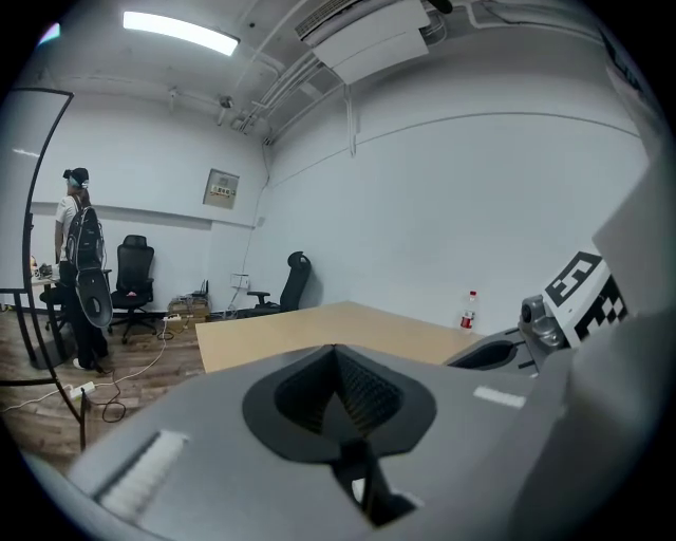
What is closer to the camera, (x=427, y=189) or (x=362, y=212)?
(x=427, y=189)

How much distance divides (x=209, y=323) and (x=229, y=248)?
2.242 meters

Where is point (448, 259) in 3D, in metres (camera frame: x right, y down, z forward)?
(0.682, -0.051, 0.832)

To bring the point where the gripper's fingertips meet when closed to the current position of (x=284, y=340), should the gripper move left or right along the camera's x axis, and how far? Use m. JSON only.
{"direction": "left", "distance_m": 0.188}

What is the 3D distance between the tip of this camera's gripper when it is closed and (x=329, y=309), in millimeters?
905

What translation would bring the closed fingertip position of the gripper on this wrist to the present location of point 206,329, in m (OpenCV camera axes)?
(-0.498, 0.182, 0.382)

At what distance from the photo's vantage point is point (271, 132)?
223.8cm

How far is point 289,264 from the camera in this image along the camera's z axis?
64.62 inches

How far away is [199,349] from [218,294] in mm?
1097

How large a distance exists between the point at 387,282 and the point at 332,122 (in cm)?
202.4

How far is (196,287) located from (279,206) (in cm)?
182.2

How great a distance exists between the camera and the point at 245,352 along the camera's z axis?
417 mm

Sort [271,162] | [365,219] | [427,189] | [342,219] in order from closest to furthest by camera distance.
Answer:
[427,189] < [365,219] < [342,219] < [271,162]

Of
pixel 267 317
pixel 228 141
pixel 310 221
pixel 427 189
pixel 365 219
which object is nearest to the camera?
pixel 267 317

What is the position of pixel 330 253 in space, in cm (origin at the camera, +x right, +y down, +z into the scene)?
(-3.9, -13.7, 145.4)

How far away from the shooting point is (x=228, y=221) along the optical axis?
7.323ft

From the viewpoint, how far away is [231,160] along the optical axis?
206.1cm

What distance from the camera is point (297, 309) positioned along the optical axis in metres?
1.443

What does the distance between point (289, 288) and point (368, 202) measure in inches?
42.77

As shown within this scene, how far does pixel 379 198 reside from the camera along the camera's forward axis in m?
1.154

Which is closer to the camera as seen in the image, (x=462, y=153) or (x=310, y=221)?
(x=462, y=153)

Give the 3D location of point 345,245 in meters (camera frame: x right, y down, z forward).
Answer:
(0.098, -0.190, 1.340)

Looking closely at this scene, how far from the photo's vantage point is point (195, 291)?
201.3 cm

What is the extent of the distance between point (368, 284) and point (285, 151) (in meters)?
2.552

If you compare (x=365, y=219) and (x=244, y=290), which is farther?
(x=244, y=290)

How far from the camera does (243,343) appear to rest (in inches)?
18.09

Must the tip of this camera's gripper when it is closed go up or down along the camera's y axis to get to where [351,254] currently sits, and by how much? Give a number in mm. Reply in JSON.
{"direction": "up", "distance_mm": 167}
